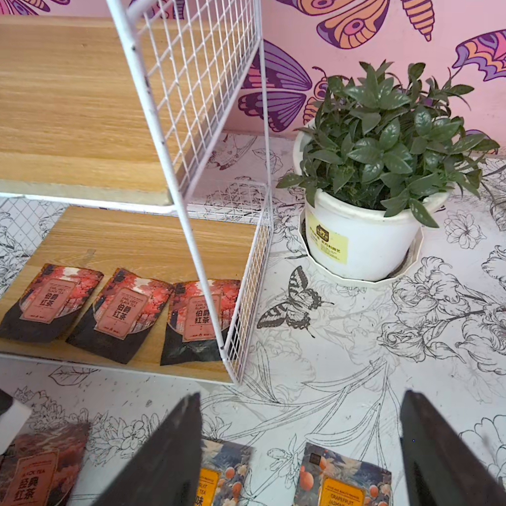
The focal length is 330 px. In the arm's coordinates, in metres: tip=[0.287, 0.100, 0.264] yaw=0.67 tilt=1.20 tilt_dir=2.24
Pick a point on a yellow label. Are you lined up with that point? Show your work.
Yellow label: pixel (341, 498)
Where the gripper would land, going straight down: (300, 502)
Offset right in the picture ≈ 0.035 m
Offset up in the picture ≈ 0.003 m
Picture right, in the arm's axes = (cos(yaw), sin(yaw)) = (cos(0.67), sin(0.67)) = (0.784, 0.621)
Picture up, in the arm's axes = (-sin(yaw), cos(yaw)) = (-0.621, 0.784)
Move = offset right * picture right + offset up * picture up = 0.035 * (0.784, 0.621) + 0.003 * (-0.621, 0.784) = (0.026, 0.024) m
New position = tip + move = (0.287, 0.100) + (0.026, 0.024) = (0.313, 0.124) m
Distance to move = sqrt(0.026^2 + 0.024^2) = 0.035 m
Lined up (within 0.02 m)? 0.035 >= 0.02, so no
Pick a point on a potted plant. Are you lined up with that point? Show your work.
Potted plant: pixel (383, 146)
Where the gripper would land, going straight down: (300, 502)
Offset right in the picture ≈ 0.064 m
Offset up in the picture ≈ 0.195 m
Picture right, in the arm's axes = (cos(yaw), sin(yaw)) = (cos(0.67), sin(0.67)) = (0.784, 0.621)
Picture up, in the arm's axes = (-sin(yaw), cos(yaw)) = (-0.621, 0.784)
Move = offset right * picture right + offset up * picture up = 0.064 * (0.784, 0.621) + 0.195 * (-0.621, 0.784) = (-0.071, 0.193) m
New position = tip + move = (0.287, 0.100) + (-0.071, 0.193) = (0.216, 0.293) m
Distance to move = sqrt((-0.071)^2 + 0.193^2) = 0.206 m
Lined up (within 0.02 m)? 0.206 >= 0.02, so no
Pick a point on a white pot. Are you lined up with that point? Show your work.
White pot: pixel (357, 240)
Where the gripper would land, going straight down: (300, 502)
Offset right in the picture ≈ 0.056 m
Offset up in the picture ≈ 0.190 m
Picture right, in the arm's axes = (cos(yaw), sin(yaw)) = (cos(0.67), sin(0.67)) = (0.784, 0.621)
Picture up, in the arm's axes = (-sin(yaw), cos(yaw)) = (-0.621, 0.784)
Move = offset right * picture right + offset up * picture up = 0.056 * (0.784, 0.621) + 0.190 * (-0.621, 0.784) = (-0.074, 0.184) m
New position = tip + move = (0.287, 0.100) + (-0.074, 0.184) = (0.213, 0.284) m
Distance to move = sqrt((-0.074)^2 + 0.184^2) = 0.198 m
Lined up (within 0.02 m)? 0.198 >= 0.02, so no
